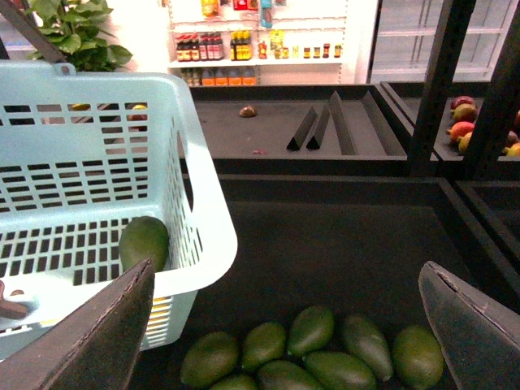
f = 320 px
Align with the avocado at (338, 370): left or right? Right.
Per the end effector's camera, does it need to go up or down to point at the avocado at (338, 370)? Down.
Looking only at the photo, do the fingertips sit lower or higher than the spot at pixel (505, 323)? Higher.
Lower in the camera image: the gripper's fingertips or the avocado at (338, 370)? The avocado at (338, 370).
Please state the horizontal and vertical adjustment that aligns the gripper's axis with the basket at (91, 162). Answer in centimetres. 22.7 cm left, 9.8 cm down.
